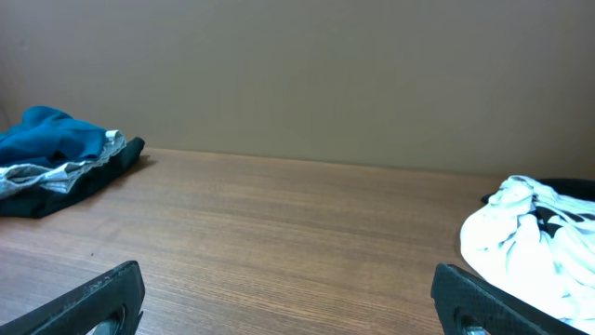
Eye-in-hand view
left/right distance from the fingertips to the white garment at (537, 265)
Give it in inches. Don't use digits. Right by eleven inches.
